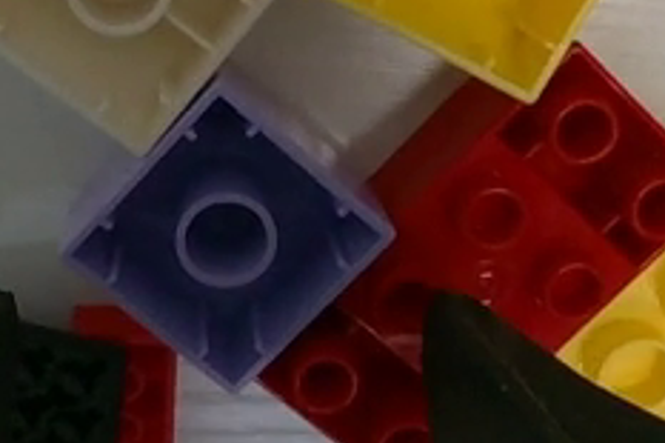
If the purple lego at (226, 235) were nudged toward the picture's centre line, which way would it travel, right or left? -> right
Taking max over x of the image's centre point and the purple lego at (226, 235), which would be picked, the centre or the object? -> the centre
